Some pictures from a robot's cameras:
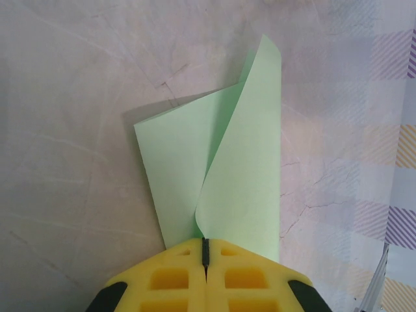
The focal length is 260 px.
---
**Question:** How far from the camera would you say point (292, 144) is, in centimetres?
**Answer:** About 14.3 cm.

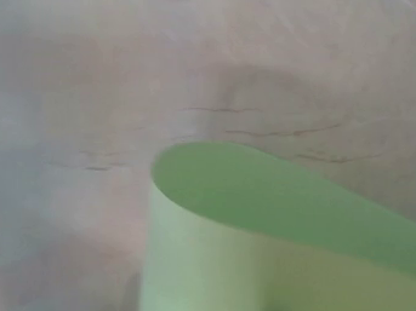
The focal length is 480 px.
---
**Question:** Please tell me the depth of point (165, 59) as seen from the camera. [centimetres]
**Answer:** About 11.7 cm.

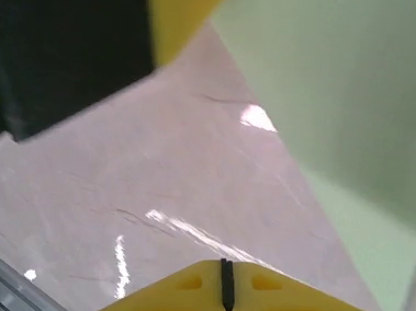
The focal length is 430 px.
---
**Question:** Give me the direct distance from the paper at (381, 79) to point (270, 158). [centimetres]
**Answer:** About 4.2 cm.

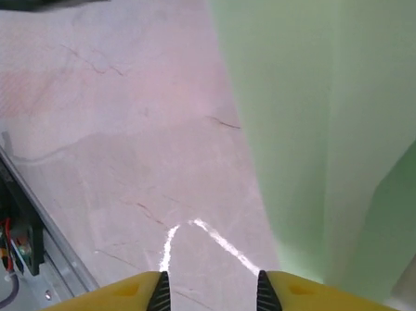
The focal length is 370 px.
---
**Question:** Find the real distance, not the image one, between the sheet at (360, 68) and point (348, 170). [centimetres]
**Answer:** About 2.7 cm.

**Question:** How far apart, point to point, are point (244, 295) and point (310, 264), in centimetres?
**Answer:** About 3.8 cm.

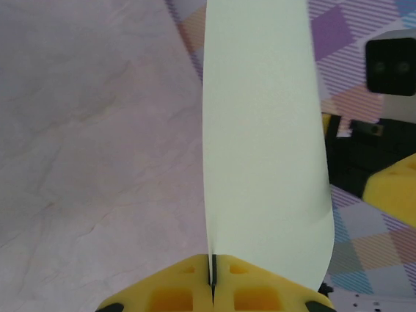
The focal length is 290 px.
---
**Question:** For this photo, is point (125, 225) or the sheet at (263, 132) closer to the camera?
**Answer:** The sheet at (263, 132).

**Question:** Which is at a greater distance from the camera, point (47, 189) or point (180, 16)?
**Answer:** Point (180, 16).

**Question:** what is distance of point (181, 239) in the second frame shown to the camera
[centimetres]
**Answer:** About 9.8 cm.

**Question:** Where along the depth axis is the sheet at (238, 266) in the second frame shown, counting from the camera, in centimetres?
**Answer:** About 9.0 cm.

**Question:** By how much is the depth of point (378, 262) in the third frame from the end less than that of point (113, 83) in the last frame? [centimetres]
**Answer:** 32.7 cm.

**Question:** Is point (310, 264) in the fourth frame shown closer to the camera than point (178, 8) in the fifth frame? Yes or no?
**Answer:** Yes.

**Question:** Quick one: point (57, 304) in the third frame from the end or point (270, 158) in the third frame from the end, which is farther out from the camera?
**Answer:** Point (57, 304) in the third frame from the end.

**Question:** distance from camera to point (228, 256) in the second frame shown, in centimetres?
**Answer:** About 9.0 cm.

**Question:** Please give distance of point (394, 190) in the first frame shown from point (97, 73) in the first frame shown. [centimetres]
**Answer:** About 65.3 cm.

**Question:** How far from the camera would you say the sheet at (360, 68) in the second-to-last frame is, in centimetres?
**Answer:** About 9.0 cm.

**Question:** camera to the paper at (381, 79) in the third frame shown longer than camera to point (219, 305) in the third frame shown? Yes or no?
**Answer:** Yes.

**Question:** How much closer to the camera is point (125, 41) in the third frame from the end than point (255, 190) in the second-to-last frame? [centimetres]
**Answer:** 3.8 cm.

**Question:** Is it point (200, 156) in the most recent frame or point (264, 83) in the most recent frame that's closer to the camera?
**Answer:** Point (264, 83) in the most recent frame.

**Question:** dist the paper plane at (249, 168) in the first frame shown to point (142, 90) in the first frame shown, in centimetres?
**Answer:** About 5.4 cm.

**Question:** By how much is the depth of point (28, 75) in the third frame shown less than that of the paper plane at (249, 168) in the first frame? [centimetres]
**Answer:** 2.1 cm.

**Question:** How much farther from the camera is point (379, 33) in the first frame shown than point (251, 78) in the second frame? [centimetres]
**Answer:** 15.2 cm.

